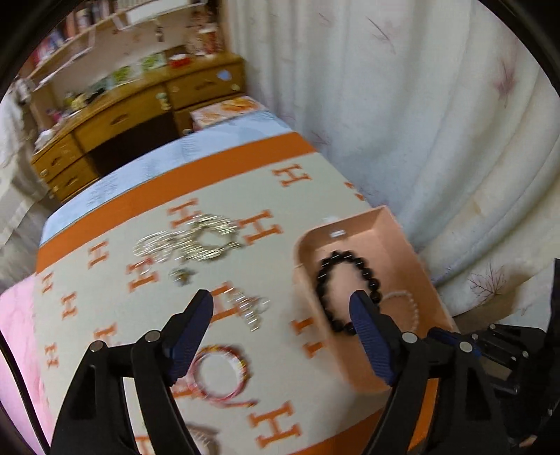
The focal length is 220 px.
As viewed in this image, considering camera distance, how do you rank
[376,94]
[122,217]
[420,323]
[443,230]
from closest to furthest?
1. [420,323]
2. [443,230]
3. [376,94]
4. [122,217]

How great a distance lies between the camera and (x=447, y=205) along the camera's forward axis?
24.6 cm

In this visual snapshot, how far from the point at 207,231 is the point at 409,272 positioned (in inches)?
10.33

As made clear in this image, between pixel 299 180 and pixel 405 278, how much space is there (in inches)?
8.37

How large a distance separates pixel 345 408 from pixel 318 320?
108 mm

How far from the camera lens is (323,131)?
53.5cm

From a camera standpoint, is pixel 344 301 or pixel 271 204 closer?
pixel 344 301

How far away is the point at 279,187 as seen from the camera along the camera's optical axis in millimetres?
321

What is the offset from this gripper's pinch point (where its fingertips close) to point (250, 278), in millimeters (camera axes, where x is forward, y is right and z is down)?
(116, -33, 12)

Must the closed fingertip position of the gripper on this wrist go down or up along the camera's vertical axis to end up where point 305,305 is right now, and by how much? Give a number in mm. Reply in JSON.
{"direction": "down", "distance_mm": 40}

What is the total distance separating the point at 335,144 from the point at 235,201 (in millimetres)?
257

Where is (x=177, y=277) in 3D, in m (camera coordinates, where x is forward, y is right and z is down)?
(0.246, -0.126, 0.049)

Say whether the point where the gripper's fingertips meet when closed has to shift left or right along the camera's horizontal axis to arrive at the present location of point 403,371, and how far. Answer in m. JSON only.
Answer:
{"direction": "right", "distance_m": 0.043}

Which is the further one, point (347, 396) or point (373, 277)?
point (373, 277)

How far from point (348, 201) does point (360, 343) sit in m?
0.199

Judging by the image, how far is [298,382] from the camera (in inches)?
7.26

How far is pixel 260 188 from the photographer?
0.320m

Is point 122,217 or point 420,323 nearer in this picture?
point 420,323

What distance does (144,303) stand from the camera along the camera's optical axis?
0.226 meters

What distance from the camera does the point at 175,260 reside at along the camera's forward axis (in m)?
0.259

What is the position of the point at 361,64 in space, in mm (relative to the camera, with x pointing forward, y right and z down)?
(245, 133, -280)

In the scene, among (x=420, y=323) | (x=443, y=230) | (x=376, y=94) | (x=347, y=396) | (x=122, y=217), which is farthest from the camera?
(x=122, y=217)

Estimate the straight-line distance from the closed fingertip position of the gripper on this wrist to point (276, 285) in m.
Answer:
0.113

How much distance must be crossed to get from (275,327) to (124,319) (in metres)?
0.198

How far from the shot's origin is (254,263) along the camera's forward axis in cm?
25.7

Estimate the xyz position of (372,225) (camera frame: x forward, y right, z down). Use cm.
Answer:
(27.0, 12.5, -1.6)

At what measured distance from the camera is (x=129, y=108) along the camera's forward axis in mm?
633
